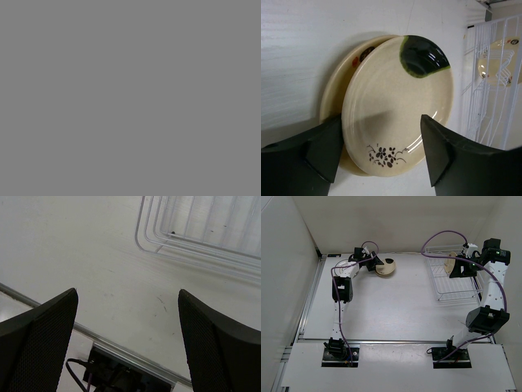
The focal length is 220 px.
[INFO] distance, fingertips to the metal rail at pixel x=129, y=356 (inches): 15.2
